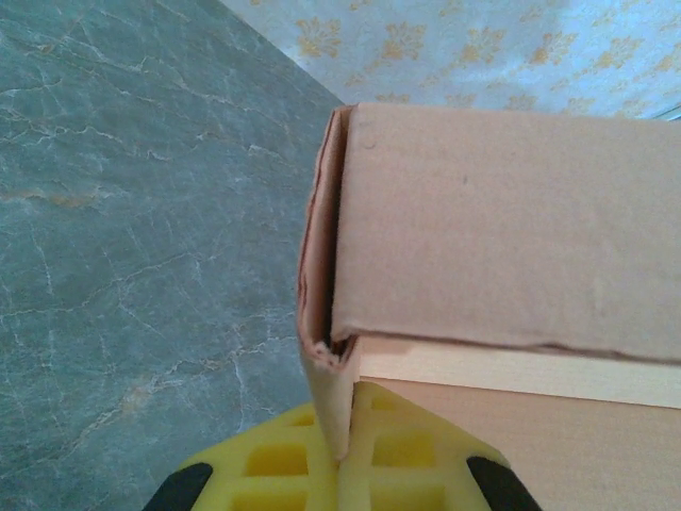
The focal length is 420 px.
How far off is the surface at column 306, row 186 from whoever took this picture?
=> 14.8 inches
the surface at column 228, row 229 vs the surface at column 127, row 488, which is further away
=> the surface at column 228, row 229
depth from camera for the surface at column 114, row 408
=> 7.2 inches
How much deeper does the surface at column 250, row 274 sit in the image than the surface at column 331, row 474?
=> 8.6 inches
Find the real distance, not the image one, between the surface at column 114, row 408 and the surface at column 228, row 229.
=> 5.1 inches
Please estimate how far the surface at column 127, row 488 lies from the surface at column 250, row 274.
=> 5.5 inches
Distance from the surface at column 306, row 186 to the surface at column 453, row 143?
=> 12.8 inches
